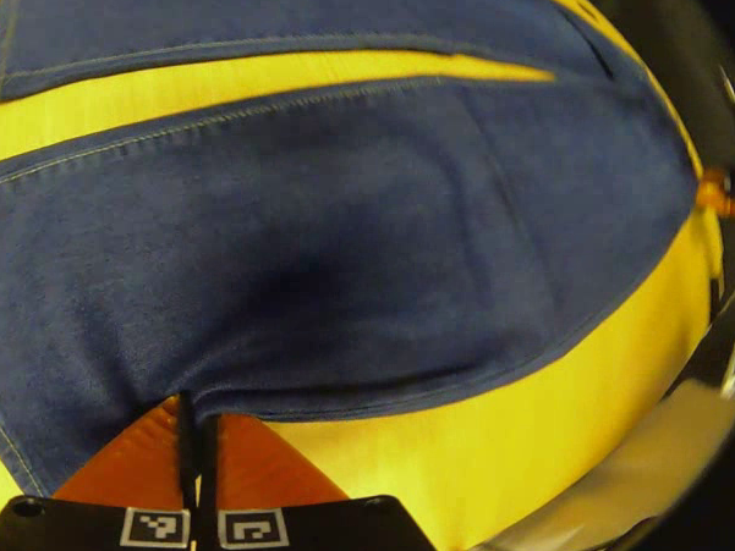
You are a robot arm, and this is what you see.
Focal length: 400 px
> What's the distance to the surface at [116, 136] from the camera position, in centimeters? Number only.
14.1
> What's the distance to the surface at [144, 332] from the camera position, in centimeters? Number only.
13.4
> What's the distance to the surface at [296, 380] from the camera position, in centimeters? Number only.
15.6
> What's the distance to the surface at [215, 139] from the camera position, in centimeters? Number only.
16.2
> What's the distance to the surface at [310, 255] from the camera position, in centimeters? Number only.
17.3
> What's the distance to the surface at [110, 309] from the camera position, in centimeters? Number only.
12.9
